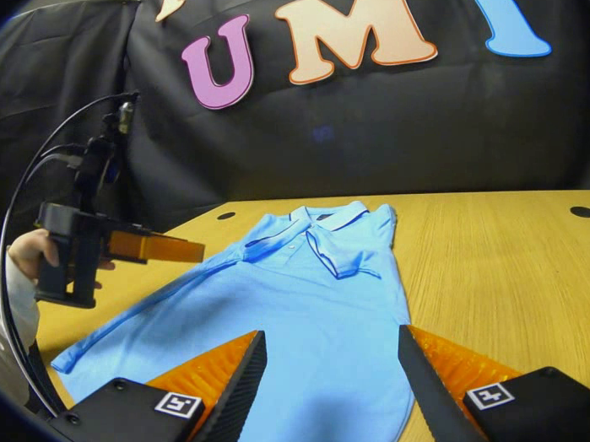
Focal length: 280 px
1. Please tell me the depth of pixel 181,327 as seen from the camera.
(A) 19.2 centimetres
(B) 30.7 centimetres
B
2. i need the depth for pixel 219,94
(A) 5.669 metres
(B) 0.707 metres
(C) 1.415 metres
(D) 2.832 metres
B
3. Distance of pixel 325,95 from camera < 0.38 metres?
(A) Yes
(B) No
B
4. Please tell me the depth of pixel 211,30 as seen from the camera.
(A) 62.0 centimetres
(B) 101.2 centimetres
A
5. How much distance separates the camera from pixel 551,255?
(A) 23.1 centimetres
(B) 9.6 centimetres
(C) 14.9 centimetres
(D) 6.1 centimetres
A
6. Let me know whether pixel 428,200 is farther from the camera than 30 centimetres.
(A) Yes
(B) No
A
